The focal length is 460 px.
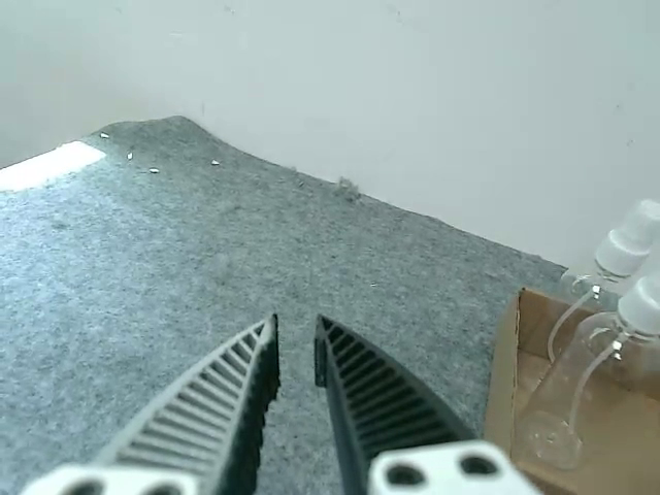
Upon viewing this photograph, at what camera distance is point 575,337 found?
0.251m

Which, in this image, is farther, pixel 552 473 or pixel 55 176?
pixel 55 176

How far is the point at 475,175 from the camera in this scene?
46.4 cm

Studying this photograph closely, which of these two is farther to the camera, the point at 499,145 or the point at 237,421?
the point at 499,145

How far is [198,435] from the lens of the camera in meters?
0.087

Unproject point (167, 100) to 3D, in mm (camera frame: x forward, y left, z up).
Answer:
(583, 201, 186)

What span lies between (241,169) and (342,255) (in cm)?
18.3

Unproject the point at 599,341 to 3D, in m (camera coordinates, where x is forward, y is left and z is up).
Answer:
(0.234, -0.136, -0.046)

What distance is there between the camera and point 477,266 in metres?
0.442

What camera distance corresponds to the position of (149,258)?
380mm

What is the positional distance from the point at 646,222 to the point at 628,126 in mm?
197

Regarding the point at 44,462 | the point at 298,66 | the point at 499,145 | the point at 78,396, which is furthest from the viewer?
the point at 298,66

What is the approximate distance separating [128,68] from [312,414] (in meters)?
0.506

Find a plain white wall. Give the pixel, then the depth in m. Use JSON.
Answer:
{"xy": [413, 83], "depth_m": 0.448}

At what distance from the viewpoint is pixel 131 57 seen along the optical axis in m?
0.575

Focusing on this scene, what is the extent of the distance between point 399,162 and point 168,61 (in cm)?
30.2

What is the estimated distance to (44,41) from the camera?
2.041 ft

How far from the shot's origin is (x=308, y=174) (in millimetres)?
546
